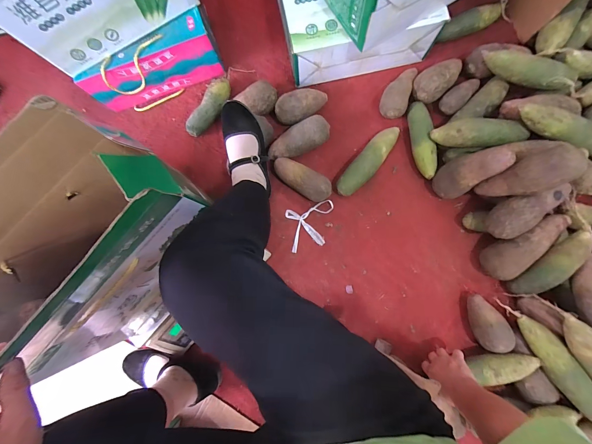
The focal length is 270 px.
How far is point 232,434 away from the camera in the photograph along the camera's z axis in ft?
1.373

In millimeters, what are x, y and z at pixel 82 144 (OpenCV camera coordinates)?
(-267, -97, 334)

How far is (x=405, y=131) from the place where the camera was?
693 mm

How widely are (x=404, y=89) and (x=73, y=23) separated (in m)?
0.731

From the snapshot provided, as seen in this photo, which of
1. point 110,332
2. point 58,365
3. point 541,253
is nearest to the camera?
point 58,365

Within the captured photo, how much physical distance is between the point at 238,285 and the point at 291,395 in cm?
14.7

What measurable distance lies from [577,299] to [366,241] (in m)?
0.432

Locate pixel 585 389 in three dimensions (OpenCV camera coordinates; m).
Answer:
(0.551, 0.319, 0.506)

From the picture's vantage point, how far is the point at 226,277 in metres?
0.291

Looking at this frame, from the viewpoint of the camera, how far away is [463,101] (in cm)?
65.4

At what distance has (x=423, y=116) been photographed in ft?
2.109

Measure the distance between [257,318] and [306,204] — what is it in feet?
1.344

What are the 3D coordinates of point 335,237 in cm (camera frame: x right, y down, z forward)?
(10.3, 4.1, 68.5)

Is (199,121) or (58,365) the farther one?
(199,121)

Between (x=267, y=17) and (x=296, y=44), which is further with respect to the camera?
(x=267, y=17)

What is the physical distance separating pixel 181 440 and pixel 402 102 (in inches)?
31.16

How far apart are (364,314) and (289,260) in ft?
0.740

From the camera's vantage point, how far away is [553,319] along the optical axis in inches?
22.31

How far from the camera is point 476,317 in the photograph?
594mm

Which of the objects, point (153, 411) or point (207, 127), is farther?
point (207, 127)

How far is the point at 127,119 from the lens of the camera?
747mm

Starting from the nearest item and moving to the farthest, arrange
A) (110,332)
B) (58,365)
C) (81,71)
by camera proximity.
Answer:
1. (58,365)
2. (110,332)
3. (81,71)

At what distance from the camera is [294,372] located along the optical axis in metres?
0.324
